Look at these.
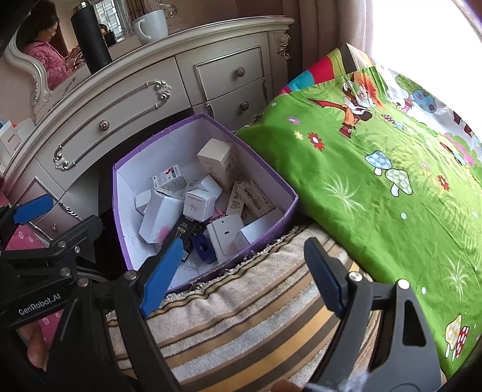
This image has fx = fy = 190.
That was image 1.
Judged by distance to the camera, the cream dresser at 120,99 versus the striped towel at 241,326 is farther.
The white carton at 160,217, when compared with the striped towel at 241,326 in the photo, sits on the left.
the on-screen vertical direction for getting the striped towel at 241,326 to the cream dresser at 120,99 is up
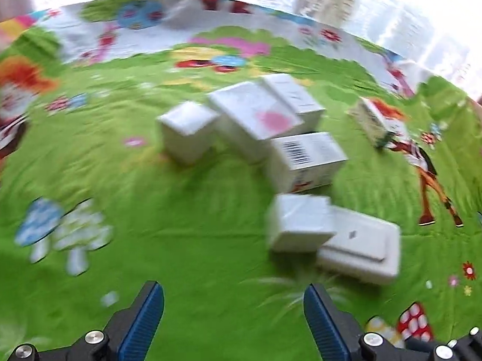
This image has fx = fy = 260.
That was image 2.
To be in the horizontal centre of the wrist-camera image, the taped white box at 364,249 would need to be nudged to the left.
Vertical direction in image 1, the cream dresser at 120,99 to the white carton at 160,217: down.
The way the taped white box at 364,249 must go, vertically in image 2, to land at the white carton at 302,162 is up.
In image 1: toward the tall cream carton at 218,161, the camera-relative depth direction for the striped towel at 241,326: farther
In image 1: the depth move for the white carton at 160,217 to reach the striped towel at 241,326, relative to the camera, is closer
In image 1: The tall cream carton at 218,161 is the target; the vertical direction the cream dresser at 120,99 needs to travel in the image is down.
